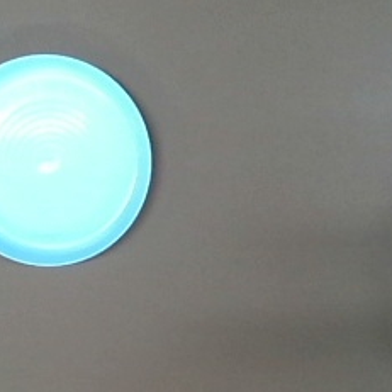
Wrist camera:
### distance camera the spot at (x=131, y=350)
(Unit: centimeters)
60.9 cm

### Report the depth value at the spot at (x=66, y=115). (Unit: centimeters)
59.1 cm

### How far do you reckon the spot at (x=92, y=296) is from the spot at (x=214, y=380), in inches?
5.6 in

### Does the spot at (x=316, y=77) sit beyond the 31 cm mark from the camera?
yes

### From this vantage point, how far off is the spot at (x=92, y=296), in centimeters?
60.5 cm

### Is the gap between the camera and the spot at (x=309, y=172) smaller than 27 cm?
no

